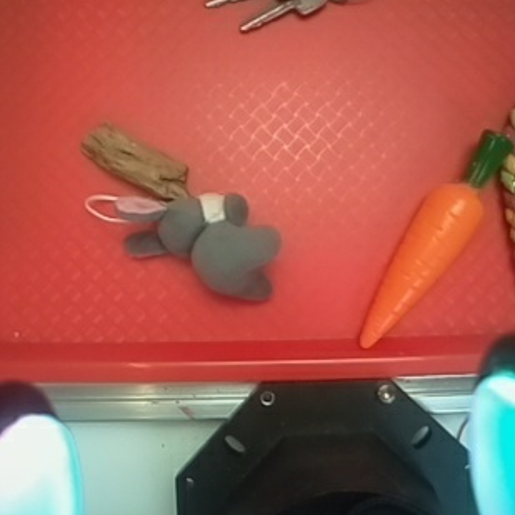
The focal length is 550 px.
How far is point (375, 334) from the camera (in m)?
0.28
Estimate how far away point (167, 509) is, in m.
0.29
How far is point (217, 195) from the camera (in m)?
0.27
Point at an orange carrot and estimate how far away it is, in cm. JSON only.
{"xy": [427, 254], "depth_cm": 27.8}
